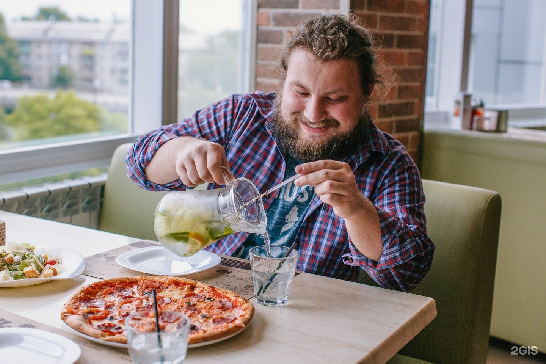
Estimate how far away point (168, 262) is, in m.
1.320
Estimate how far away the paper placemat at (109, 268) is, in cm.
126.1
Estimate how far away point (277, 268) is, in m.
1.098
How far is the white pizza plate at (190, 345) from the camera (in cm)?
89.7
